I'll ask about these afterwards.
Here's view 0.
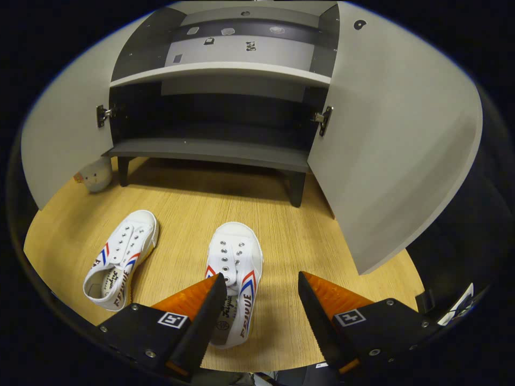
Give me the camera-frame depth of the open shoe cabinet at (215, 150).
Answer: That's 35.4 centimeters.
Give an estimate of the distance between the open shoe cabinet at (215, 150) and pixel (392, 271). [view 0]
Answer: Roughly 52.9 centimeters in a straight line.
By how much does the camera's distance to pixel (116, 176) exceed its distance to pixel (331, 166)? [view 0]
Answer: Roughly 17.1 centimeters.
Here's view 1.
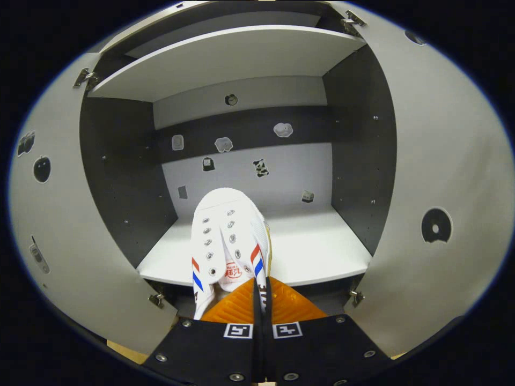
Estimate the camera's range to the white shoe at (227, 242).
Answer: It's 14.6 centimeters away.
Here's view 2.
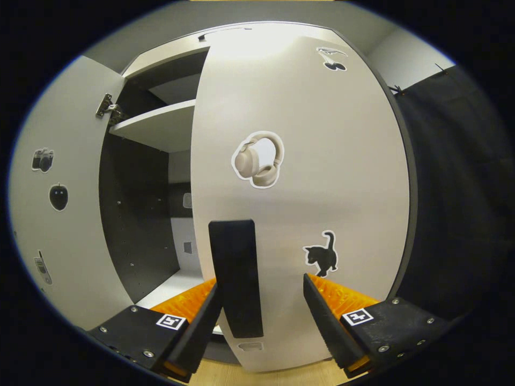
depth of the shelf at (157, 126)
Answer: Its depth is about 29.1 centimeters.
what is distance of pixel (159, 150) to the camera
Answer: Estimated at 46.6 centimeters.
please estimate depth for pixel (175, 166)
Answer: Close to 51.6 centimeters.
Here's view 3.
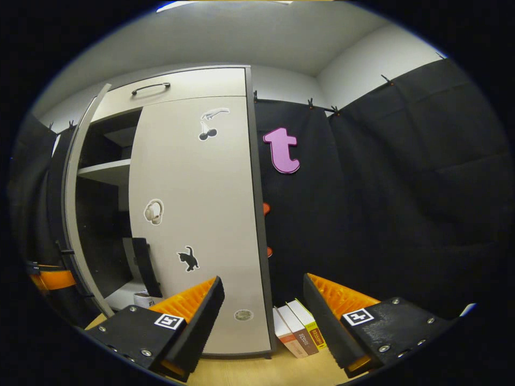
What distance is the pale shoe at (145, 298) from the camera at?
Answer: Close to 28.8 centimeters.
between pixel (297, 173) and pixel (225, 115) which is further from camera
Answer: I think pixel (297, 173).
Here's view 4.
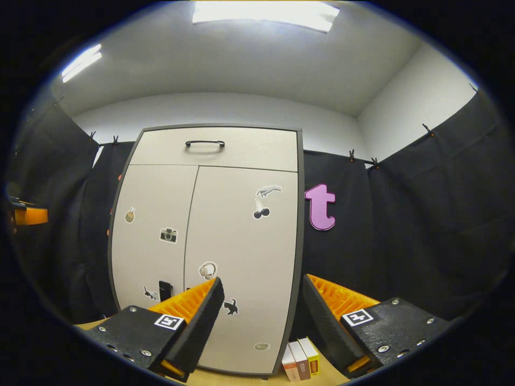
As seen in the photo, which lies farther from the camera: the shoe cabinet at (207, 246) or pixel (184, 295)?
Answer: The shoe cabinet at (207, 246), it's more distant.
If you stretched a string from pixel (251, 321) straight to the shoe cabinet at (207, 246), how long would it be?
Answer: Roughly 24.7 centimeters in a straight line.
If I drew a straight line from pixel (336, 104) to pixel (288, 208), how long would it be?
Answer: It comes to 214.9 centimeters.
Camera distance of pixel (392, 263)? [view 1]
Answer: 17.6 centimeters or so.
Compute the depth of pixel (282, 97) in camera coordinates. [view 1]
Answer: Around 39.3 centimeters.
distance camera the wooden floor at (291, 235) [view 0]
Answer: Its depth is about 35.4 centimeters.
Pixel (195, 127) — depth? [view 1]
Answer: 43.2 centimeters, roughly.
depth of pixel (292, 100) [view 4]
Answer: It's 188.3 centimeters away.
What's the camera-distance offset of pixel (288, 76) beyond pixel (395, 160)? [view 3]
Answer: 102.7 centimeters, approximately.
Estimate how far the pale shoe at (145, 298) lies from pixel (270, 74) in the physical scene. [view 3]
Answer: Somewhere around 229.6 centimeters.
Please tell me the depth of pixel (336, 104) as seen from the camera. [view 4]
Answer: Pixel (336, 104) sits about 177.6 centimeters away.
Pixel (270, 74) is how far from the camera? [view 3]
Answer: Around 153.8 centimeters.
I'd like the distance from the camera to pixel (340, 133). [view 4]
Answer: Looks like 172.7 centimeters.
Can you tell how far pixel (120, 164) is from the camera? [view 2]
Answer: 30.0 centimeters from the camera.
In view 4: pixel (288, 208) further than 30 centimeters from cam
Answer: yes
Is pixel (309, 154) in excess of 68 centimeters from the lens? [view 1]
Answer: no
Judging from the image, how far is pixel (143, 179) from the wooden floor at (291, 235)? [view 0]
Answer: I'd say 45.7 centimeters.
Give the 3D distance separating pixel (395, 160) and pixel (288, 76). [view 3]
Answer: Looks like 179.0 centimeters.
